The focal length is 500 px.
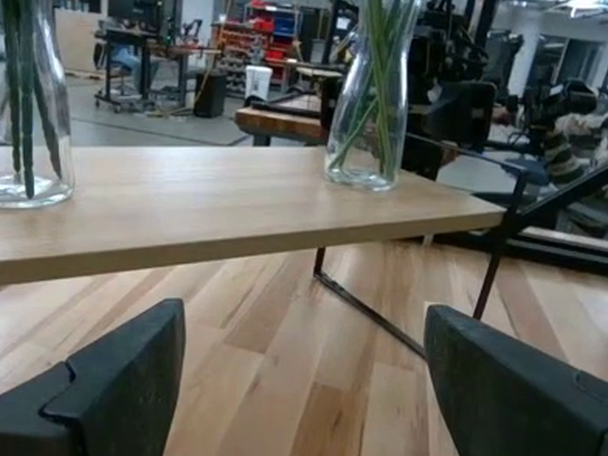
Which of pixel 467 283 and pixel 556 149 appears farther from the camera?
pixel 556 149

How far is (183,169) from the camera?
0.363 m

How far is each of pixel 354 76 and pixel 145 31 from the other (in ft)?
13.802

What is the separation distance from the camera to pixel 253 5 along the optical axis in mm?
3986

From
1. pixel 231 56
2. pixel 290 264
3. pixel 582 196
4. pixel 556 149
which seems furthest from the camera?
pixel 231 56

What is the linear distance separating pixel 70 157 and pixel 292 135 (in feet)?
4.909

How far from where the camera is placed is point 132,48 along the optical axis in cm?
416.3

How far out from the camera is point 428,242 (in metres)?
0.726

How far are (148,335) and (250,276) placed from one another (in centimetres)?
46.7

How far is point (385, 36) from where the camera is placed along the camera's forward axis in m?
0.347

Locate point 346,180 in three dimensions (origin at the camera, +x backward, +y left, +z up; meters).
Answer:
(-0.381, -0.031, 0.035)

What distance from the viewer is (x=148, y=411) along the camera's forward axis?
0.080 metres

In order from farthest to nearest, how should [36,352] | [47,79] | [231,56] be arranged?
[231,56]
[36,352]
[47,79]

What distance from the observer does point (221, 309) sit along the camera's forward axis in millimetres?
474

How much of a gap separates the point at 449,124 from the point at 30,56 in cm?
41.1

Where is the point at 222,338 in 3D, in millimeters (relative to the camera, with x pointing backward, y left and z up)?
(-429, 71, -96)

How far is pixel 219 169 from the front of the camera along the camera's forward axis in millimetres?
377

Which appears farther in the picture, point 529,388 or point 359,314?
point 359,314

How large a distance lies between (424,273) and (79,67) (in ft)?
14.106

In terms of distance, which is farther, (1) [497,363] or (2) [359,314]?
(2) [359,314]

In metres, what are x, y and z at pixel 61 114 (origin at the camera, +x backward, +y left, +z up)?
(-0.264, 0.132, 0.062)

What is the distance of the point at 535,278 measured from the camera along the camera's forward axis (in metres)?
0.654

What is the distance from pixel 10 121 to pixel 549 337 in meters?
0.502
